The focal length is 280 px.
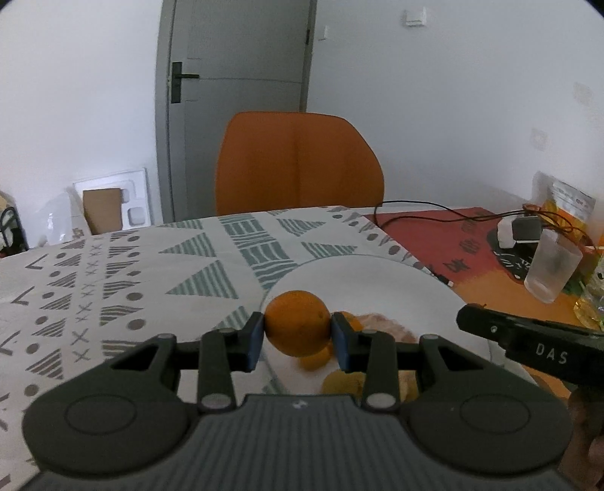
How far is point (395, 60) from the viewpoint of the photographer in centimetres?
87.6

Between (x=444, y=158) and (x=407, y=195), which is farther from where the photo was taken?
(x=407, y=195)

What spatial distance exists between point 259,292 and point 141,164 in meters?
1.430

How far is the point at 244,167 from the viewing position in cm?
62.2

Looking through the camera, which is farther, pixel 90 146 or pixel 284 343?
pixel 90 146

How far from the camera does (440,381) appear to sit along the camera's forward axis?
0.062 m

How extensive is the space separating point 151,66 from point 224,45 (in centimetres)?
41.0

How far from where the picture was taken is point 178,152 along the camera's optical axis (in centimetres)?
138.1

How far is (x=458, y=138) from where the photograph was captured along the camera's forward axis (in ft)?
2.439

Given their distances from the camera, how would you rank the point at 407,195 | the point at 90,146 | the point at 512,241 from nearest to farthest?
the point at 512,241 → the point at 407,195 → the point at 90,146

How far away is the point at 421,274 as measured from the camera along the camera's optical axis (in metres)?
0.286

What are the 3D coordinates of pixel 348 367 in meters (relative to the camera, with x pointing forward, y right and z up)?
(0.097, 0.018, -0.043)

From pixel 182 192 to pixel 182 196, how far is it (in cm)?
2.1

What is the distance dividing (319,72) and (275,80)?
25.9 cm

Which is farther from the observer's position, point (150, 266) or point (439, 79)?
point (439, 79)

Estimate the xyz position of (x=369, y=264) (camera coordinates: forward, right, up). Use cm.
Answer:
(29.8, 7.6, -1.3)

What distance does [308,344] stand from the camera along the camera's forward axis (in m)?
0.132

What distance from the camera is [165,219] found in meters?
1.530

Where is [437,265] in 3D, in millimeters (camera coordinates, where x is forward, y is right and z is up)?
(387, 209, -20)

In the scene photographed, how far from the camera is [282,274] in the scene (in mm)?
323

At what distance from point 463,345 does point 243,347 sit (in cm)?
21.2

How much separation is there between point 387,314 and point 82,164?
164.8 centimetres

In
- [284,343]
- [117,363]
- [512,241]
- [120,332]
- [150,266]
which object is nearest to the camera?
[117,363]
